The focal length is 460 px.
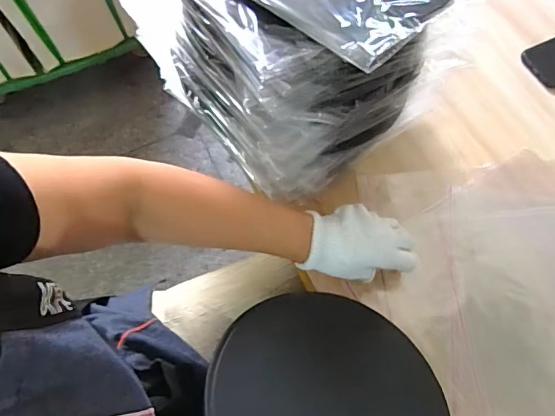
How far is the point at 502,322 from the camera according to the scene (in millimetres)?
542

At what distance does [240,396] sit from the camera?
0.54 metres

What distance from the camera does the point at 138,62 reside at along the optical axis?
163.4cm

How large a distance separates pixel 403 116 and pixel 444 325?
28.1cm

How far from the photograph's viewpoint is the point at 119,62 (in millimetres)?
1613

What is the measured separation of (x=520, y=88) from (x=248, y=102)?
0.45 m

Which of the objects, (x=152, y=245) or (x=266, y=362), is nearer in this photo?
(x=266, y=362)

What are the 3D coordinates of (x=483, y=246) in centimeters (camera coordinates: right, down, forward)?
(26.7, 5.0, 58.3)

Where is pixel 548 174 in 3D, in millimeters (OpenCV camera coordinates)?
(367, -45, 613)

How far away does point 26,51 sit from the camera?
148.3 centimetres

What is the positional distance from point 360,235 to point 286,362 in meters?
0.19

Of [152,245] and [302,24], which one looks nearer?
[302,24]

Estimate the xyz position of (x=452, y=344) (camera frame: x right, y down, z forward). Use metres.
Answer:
(0.212, 0.166, 0.539)

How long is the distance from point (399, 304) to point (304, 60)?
1.078 ft

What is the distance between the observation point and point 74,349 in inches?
10.36

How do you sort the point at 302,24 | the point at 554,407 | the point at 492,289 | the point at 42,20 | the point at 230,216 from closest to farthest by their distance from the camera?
the point at 302,24, the point at 230,216, the point at 554,407, the point at 492,289, the point at 42,20

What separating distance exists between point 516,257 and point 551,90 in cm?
27.2

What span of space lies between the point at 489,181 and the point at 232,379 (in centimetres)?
42.6

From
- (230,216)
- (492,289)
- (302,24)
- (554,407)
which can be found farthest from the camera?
(492,289)

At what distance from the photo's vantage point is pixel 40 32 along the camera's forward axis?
145.1 cm

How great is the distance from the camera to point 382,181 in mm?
617

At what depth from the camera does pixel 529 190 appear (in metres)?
0.60

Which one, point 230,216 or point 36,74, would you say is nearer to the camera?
point 230,216
